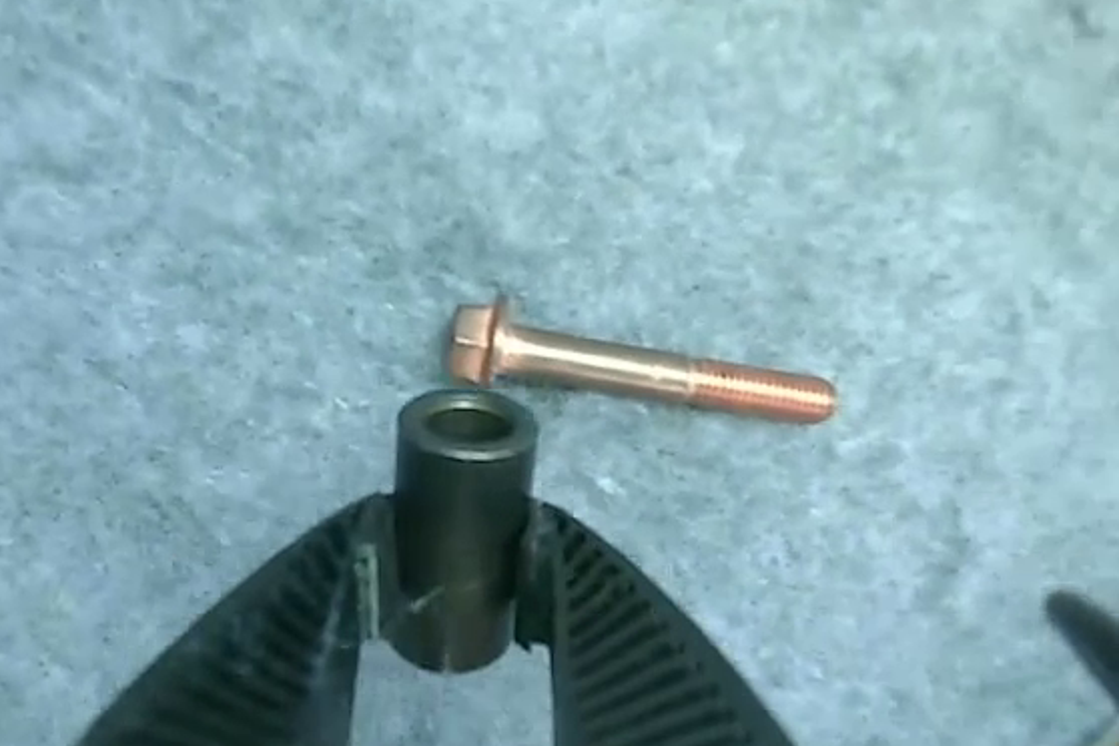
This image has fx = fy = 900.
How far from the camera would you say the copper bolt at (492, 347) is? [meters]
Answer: 0.165
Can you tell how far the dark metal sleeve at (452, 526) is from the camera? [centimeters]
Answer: 10.8
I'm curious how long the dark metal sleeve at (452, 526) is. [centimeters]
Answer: 3.5
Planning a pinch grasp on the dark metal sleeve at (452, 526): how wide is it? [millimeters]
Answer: 16
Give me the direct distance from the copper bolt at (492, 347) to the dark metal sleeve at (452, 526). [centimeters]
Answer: 6.1
